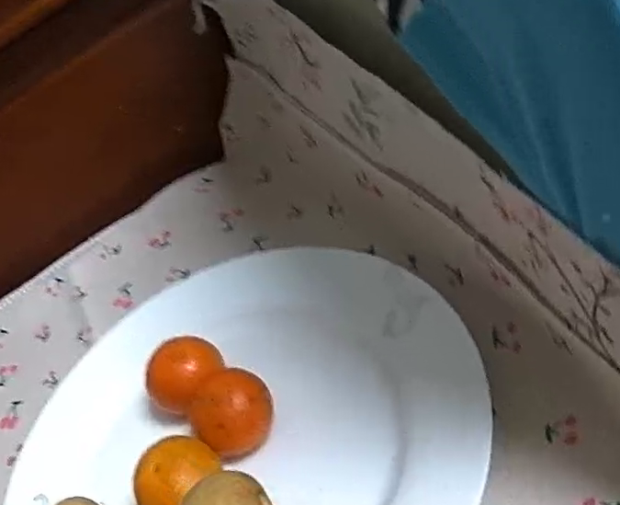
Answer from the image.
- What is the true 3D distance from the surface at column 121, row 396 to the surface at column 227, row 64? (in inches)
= 7.5
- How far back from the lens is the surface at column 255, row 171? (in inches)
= 15.2
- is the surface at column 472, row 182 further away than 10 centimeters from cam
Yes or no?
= Yes.
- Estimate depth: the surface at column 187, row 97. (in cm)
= 39.5
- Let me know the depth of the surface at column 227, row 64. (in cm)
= 37.1
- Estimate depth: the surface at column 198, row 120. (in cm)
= 40.4
